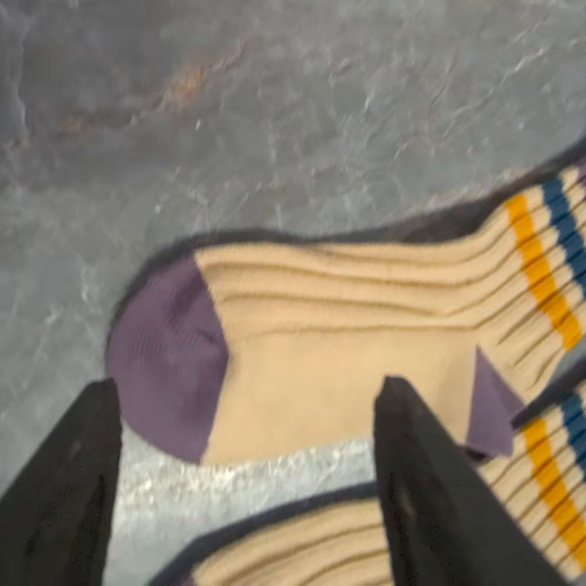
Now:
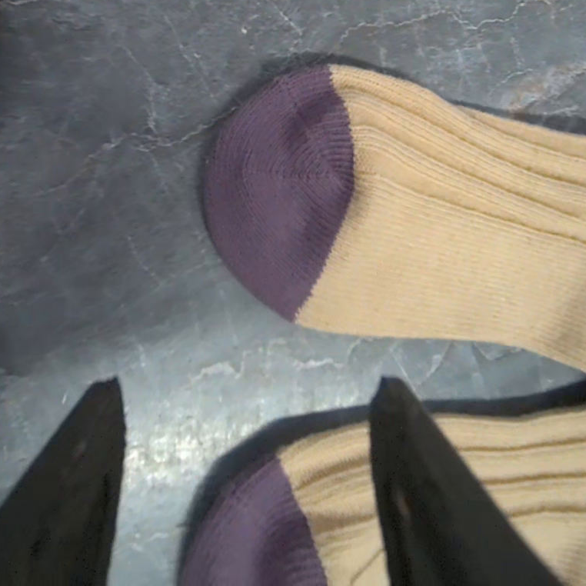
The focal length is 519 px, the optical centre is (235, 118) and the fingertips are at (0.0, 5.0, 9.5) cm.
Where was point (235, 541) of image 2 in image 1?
out of view
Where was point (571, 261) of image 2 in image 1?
[438, 347]
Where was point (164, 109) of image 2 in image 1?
[94, 283]
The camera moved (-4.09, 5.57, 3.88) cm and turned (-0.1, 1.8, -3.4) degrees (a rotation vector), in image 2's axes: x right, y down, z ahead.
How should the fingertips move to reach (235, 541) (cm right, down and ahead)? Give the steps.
Match in image 1: out of view, so can't triangulate
Depth ≈ 14.5 cm
Right of the camera ≈ 0.0 cm
Down from the camera ≈ 11.1 cm
Offset = (right, down, depth) - fingertips = (0.0, 11.1, 14.5) - (0.0, 5.0, 9.5) = (0.0, 6.1, 5.0) cm
Would closing now pinch that exact spot? no
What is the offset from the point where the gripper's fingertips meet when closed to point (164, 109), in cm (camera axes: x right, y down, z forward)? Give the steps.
Match in image 1: (94, 283)
Lens distortion: small, but non-square pixels can throw off triangulation
Depth ≈ 15.2 cm
Right of the camera = (x - centre x) * depth / focal length = (164 - 235) * 15.2 / 519 = -2.1 cm
Down from the camera = (y - centre y) * depth / focal length = (109 - 118) * 15.2 / 519 = -0.3 cm
Offset = (right, down, depth) - fingertips = (-2.1, -0.3, 15.2) - (0.0, 5.0, 9.5) = (-2.1, -5.3, 5.7) cm
Would closing now pinch that exact spot? no
